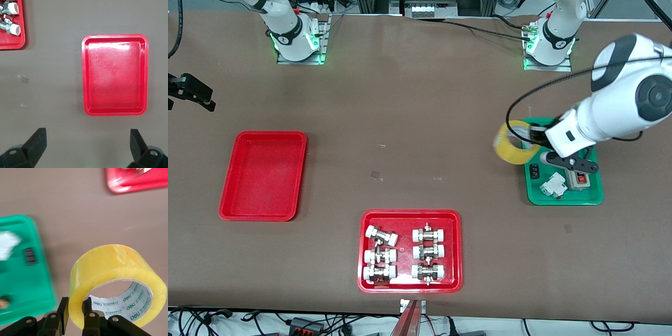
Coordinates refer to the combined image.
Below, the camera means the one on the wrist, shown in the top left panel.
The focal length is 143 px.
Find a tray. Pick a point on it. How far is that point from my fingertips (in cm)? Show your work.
Where the fingertips would meet: at (89, 132), depth: about 16.4 cm
Tray: at (115, 75), depth: about 60.6 cm
Forward = object depth - fingertip depth = 60.6 - 16.4 = 44.2 cm
Right of the fingertips: about 7.9 cm
Down from the fingertips: about -7.9 cm
Total distance = sqrt(forward^2 + right^2 + down^2) = sqrt(44.2^2 + 7.9^2 + (-7.9)^2) = 45.6 cm
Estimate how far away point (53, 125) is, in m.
0.645
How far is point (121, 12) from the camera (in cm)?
57.2
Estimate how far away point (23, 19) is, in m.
0.563
